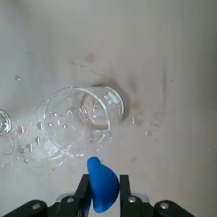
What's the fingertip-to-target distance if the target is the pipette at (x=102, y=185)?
about 0.020 m
